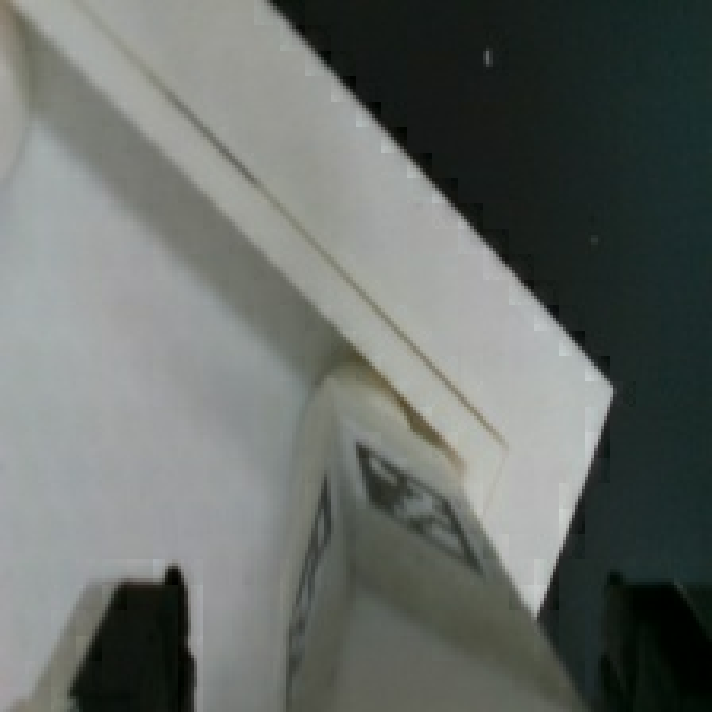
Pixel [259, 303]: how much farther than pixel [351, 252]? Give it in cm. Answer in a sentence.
I'd say 2.4 cm.
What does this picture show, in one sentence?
A close-up view between dark gripper fingers shows a white block-like piece with printed square markers by the corner of a white panel and its white border, with a dark surface beyond.
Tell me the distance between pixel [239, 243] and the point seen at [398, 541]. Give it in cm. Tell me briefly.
Straight line: 8.0 cm.
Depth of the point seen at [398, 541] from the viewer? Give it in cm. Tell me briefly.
7.3 cm, roughly.
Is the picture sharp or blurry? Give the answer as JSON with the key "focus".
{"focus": "blurry"}
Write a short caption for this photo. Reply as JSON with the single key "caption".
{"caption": "A white piece with black-and-white square markers near the corner of a white panel"}
